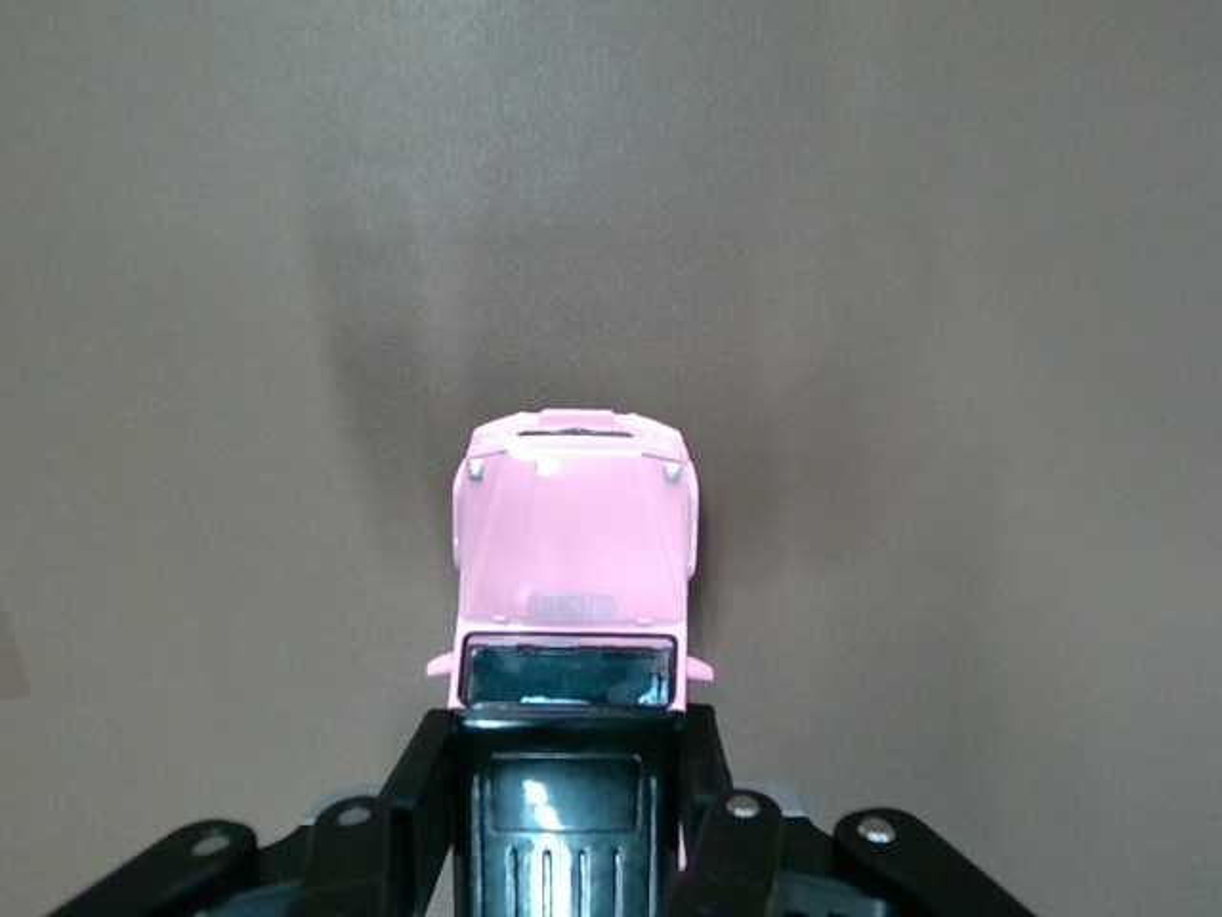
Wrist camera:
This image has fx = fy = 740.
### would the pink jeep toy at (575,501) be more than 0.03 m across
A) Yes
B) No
A) Yes

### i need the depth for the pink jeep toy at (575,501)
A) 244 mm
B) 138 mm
B) 138 mm

